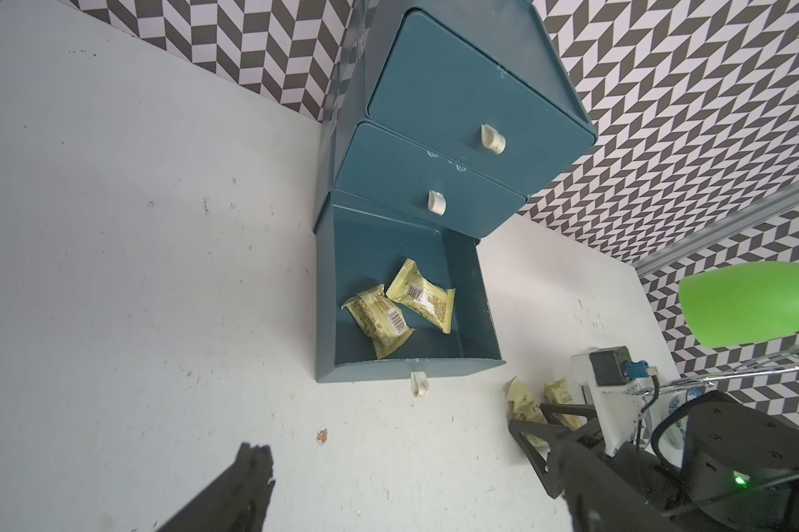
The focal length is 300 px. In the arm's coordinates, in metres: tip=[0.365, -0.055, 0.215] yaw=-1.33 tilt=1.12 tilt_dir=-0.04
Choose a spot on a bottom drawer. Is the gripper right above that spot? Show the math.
Bottom drawer: pixel (366, 236)
Going straight down, the gripper lands at: (270, 470)
Gap right in the picture ≈ 0.067 m
Gap up in the picture ≈ 0.244 m
Picture right, in the arm's axes = (cos(yaw), sin(yaw)) = (cos(-1.33), sin(-1.33)) = (0.238, -0.971)
Picture up, in the arm's axes = (-sin(yaw), cos(yaw)) = (0.971, 0.238)
Move = gap right * picture right + gap up * picture up = 0.067 * (0.238, -0.971) + 0.244 * (0.971, 0.238) = (0.253, -0.007) m
New position = tip + move = (0.365, -0.055) + (0.253, -0.007) = (0.618, -0.062) m
Length of the move = sqrt(0.253^2 + (-0.007)^2) = 0.253 m
Lined up (within 0.02 m)? 0.253 >= 0.02, so no
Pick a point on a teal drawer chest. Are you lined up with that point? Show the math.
Teal drawer chest: pixel (457, 123)
Going straight down, the gripper lands at: (270, 470)
Gap right in the picture ≈ 0.060 m
Gap up in the picture ≈ 0.215 m
Picture right, in the arm's axes = (cos(yaw), sin(yaw)) = (cos(-1.33), sin(-1.33)) = (0.238, -0.971)
Picture up, in the arm's axes = (-sin(yaw), cos(yaw)) = (0.971, 0.238)
Move = gap right * picture right + gap up * picture up = 0.060 * (0.238, -0.971) + 0.215 * (0.971, 0.238) = (0.223, -0.007) m
New position = tip + move = (0.365, -0.055) + (0.223, -0.007) = (0.588, -0.062) m
Length of the move = sqrt(0.223^2 + (-0.007)^2) = 0.223 m
Lined up (within 0.02 m)? 0.223 >= 0.02, so no
